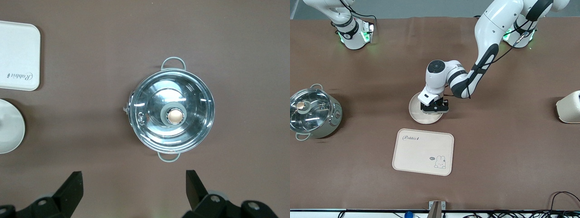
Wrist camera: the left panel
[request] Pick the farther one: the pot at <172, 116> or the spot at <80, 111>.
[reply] the spot at <80, 111>
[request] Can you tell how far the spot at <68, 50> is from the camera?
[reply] approx. 59.5 cm
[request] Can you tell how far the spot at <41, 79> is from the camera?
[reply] approx. 60.7 cm
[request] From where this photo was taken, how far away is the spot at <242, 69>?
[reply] approx. 60.8 cm
